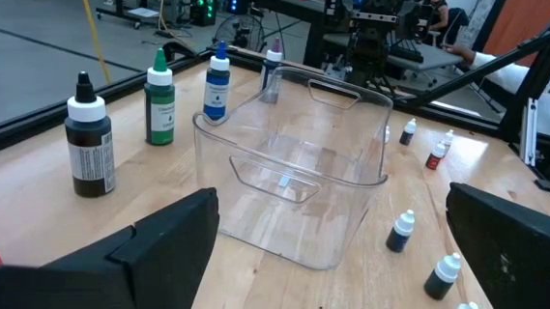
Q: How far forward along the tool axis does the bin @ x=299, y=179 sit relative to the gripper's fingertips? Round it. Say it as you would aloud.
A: Eleven centimetres
